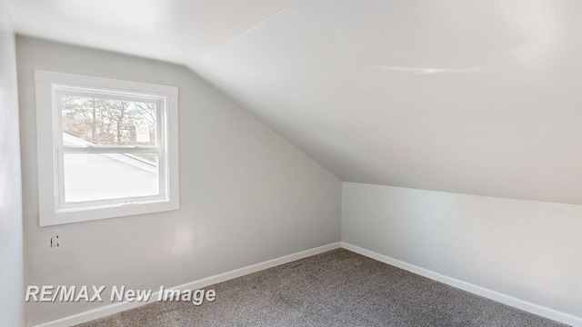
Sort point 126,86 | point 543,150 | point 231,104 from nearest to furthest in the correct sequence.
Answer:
point 543,150 < point 126,86 < point 231,104

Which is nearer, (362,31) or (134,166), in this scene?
(362,31)

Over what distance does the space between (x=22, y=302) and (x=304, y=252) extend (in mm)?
2769

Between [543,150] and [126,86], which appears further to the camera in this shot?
[126,86]

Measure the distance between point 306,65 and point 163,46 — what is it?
3.66ft

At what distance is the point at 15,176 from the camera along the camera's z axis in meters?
1.89

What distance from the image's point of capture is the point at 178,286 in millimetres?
2973

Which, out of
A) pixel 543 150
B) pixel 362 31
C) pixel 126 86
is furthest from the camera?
pixel 126 86

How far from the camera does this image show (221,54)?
2381mm

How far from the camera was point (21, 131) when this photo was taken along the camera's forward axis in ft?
7.21

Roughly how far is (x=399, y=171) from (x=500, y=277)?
4.34ft

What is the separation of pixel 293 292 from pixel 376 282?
914 mm

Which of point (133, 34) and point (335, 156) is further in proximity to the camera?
point (335, 156)

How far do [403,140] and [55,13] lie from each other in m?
2.50

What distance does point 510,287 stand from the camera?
2832 mm

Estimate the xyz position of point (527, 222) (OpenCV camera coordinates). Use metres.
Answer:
(2.08, 0.52, 2.73)

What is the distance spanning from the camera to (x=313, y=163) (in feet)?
13.3

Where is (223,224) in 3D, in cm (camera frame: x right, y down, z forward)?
(-71, 64, 327)

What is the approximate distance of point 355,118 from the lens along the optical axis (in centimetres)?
252

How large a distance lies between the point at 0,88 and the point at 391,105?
7.03 feet

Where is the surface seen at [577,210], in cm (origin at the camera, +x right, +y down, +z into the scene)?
(228, 37, 247)

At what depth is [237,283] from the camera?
3.21 meters

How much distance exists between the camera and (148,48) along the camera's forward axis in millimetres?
2408
